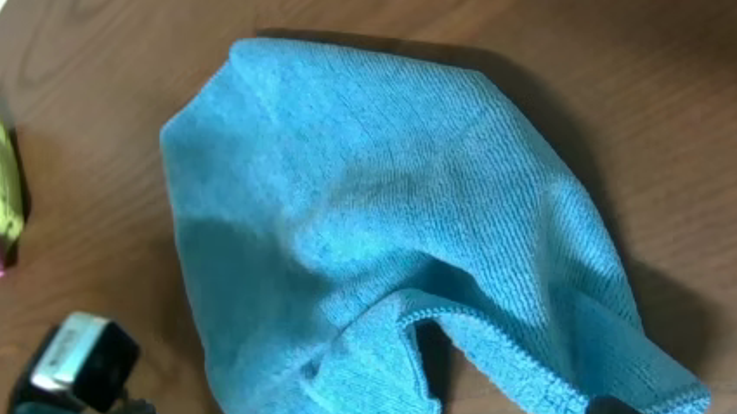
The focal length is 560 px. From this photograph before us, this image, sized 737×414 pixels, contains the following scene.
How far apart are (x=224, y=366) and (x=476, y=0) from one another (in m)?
0.231

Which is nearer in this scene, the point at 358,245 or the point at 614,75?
the point at 614,75

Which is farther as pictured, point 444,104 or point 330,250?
point 330,250

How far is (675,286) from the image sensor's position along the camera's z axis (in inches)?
8.03

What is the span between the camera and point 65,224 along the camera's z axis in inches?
19.20

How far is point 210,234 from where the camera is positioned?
1.122 feet

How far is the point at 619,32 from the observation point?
22.2cm

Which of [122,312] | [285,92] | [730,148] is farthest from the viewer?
[122,312]

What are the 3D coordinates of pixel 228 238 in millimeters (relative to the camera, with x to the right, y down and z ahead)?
(-84, 19, 335)

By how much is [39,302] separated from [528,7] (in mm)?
491

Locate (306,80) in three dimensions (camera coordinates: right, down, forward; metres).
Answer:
(-0.033, -0.066, 0.297)

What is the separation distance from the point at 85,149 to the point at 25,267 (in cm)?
15.5

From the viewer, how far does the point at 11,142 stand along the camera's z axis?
0.564 metres

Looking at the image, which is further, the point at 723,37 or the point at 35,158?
the point at 35,158

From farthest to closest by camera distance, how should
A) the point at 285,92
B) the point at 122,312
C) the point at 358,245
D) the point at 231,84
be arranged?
the point at 122,312, the point at 231,84, the point at 285,92, the point at 358,245

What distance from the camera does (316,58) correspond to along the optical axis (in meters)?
0.291

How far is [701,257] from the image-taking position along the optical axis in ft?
0.656

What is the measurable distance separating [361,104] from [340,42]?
0.054 meters

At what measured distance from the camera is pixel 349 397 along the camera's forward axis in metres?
0.268

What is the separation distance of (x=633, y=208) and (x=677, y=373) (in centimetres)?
6.5

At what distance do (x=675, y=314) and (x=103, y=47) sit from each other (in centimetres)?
45.1

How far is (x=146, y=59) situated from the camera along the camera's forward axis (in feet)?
1.381

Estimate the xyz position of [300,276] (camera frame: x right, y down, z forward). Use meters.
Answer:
(-0.036, 0.037, 0.297)
